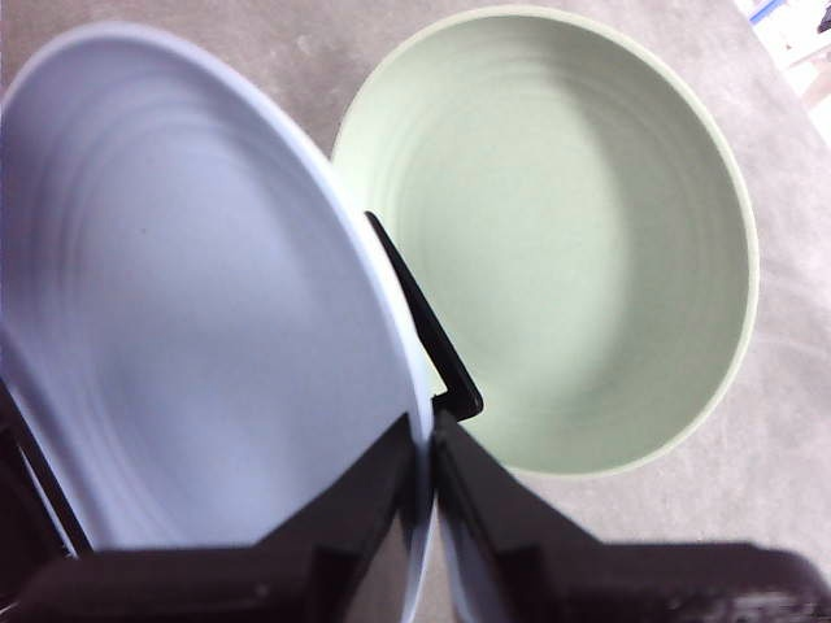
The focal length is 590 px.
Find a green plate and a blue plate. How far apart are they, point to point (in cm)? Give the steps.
Green plate: pixel (571, 247), depth ≈ 25.5 cm
Blue plate: pixel (195, 325), depth ≈ 17.1 cm
Difference in the image plane ≈ 13.4 cm
Depth difference = 25.5 - 17.1 = 8.4 cm
Straight-line distance = √(difference in the image plane² + depth difference²) = √(13.4² + 8.4²) = 15.8 cm
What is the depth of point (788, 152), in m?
0.605
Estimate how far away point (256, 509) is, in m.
0.173
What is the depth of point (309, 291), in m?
0.148
